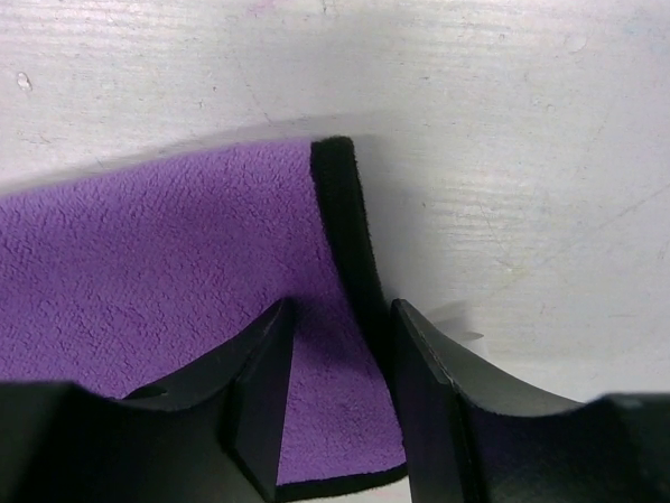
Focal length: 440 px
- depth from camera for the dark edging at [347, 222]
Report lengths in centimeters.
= 12.9
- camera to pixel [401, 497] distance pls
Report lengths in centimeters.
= 18.6
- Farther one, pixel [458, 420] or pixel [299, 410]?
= pixel [299, 410]
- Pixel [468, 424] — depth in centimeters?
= 5.5
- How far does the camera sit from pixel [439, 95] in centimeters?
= 12.1
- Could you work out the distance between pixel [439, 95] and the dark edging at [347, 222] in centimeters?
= 4.3
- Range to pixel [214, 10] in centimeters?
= 11.6
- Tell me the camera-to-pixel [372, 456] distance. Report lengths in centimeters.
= 16.9
